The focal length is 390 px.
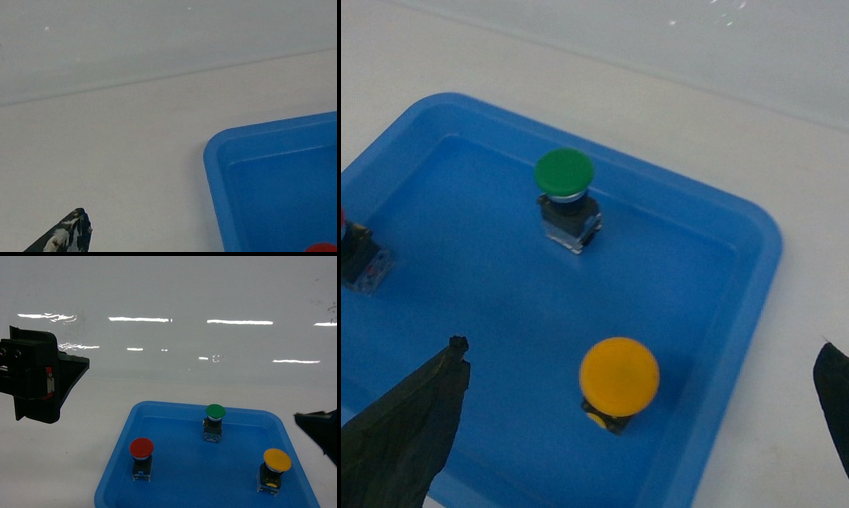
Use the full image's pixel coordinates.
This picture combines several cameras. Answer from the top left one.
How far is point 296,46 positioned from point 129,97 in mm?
245

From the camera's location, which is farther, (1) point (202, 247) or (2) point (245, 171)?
(2) point (245, 171)

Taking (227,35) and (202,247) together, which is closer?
(202,247)

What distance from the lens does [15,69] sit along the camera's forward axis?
507 mm

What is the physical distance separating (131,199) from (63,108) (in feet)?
0.551

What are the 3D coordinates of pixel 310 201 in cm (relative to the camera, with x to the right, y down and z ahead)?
(14.0, 7.6, 36.5)

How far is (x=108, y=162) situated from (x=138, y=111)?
0.078 m

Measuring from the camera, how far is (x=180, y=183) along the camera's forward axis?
401 millimetres

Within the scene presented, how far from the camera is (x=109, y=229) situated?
378 millimetres

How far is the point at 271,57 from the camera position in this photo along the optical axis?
21.02 inches

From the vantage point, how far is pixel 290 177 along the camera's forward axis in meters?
0.387

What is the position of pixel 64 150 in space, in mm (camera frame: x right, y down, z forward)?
(-115, 28, 452)

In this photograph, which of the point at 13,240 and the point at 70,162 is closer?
the point at 13,240

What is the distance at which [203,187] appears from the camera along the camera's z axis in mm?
394

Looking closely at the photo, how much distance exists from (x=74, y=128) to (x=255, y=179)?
222 millimetres

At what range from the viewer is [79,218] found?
0.095 m

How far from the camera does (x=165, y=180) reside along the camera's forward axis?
406 millimetres
